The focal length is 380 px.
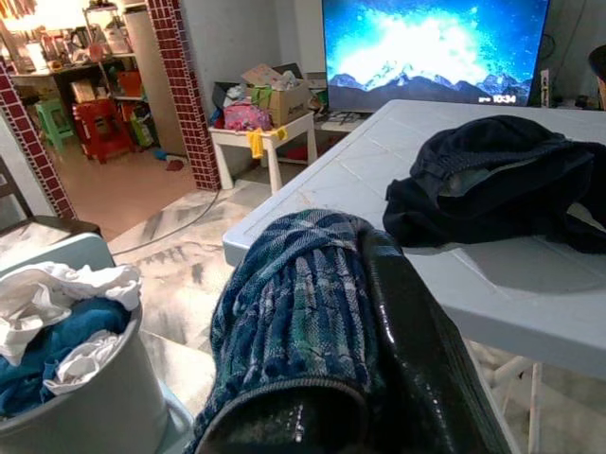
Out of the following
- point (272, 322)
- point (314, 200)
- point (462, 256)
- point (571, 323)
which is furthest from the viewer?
point (314, 200)

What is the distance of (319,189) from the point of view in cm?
65.5

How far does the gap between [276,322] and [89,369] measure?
0.62m

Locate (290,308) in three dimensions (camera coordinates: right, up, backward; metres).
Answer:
(-0.002, -0.014, -0.063)

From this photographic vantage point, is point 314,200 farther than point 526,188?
Yes

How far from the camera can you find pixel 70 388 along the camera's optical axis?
21.34 inches

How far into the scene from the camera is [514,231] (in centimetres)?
46.4

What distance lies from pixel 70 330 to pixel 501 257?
2.062 feet

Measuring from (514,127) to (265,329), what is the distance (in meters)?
0.49

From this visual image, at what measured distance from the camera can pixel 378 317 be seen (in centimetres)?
6.4

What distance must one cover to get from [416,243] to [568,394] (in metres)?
0.88

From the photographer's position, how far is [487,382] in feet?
2.31

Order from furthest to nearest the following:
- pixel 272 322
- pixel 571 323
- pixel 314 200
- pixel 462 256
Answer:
pixel 314 200, pixel 462 256, pixel 571 323, pixel 272 322

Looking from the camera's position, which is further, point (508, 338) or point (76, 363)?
point (76, 363)

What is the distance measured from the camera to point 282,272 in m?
0.07

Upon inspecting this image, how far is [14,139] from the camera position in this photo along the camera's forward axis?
1.38 m

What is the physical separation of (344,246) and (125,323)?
701mm

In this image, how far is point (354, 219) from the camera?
86mm

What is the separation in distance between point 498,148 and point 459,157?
5.3cm

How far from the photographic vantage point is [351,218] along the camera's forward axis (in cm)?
8.6

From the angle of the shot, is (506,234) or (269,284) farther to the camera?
(506,234)

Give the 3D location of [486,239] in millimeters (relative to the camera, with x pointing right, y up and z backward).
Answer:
(227, -21, -476)

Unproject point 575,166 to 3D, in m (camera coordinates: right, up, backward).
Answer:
(0.287, 0.059, -0.403)
